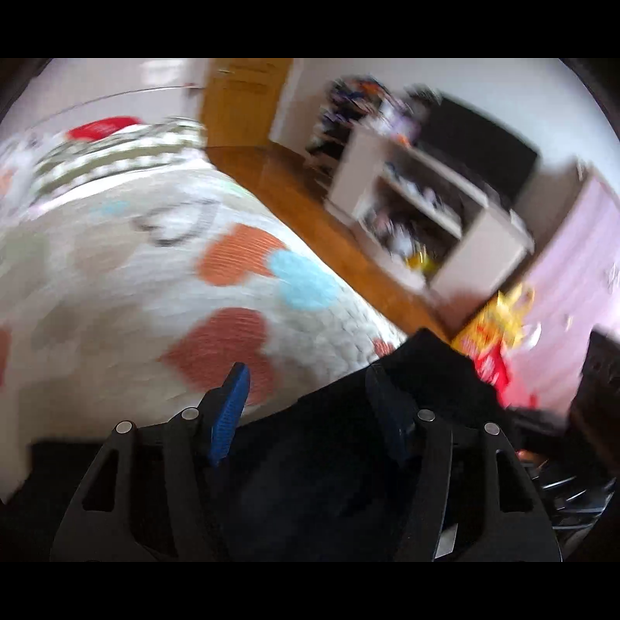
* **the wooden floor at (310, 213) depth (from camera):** 155.5 cm
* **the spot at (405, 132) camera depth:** 119.6 cm
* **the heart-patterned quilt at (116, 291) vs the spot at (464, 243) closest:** The heart-patterned quilt at (116, 291)
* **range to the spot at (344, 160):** 130.9 cm
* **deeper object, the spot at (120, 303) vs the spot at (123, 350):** The spot at (120, 303)
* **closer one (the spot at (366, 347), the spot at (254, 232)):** The spot at (366, 347)
